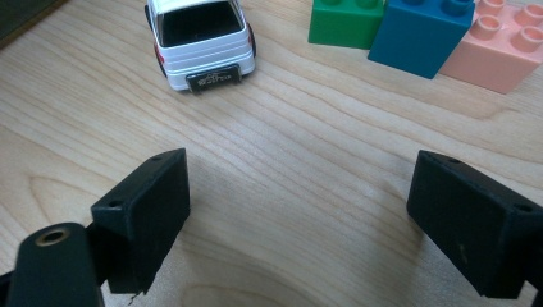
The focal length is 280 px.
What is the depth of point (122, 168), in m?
0.109
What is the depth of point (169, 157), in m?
0.079
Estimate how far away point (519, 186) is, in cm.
10.4
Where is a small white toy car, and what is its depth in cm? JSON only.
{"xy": [204, 37], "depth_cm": 10.8}
